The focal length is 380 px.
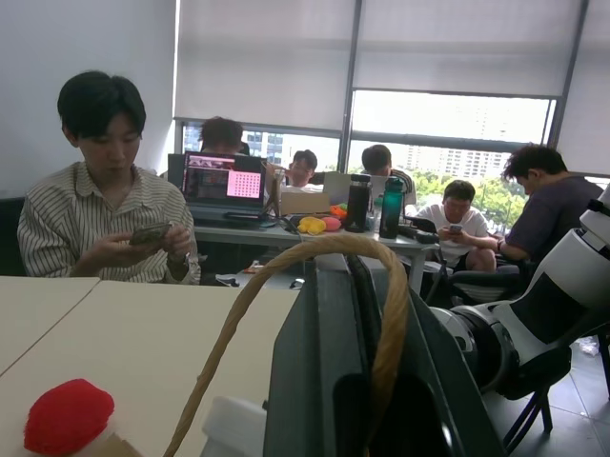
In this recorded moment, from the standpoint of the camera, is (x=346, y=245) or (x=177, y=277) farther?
(x=177, y=277)

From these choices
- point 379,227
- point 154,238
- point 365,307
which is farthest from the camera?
point 379,227

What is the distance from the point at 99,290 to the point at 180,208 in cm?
35.8

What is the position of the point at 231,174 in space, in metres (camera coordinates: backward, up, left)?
(-1.268, 0.187, 0.247)

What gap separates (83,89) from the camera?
0.822 m

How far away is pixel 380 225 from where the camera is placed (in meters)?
1.260

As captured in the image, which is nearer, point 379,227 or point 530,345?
point 530,345

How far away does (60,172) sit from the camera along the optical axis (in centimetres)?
89.4

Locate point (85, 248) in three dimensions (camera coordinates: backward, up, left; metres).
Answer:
(-0.877, -0.042, 0.514)

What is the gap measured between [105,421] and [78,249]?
2.165 feet

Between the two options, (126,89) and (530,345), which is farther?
(126,89)

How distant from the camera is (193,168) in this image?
49.88 inches

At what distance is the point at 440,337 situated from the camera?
0.067 metres

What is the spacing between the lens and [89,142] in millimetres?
847

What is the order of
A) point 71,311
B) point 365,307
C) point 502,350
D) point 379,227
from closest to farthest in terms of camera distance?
point 365,307 < point 502,350 < point 71,311 < point 379,227

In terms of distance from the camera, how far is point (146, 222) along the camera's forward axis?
0.941 m

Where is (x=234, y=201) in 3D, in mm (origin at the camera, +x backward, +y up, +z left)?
(-1275, 98, 235)

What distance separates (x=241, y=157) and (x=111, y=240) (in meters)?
0.558

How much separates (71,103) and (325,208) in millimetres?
795

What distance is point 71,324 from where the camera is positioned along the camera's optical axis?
52.8 centimetres

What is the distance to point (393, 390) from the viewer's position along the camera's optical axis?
0.061 meters

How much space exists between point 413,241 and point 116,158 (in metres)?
0.887

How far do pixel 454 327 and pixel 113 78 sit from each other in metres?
0.899
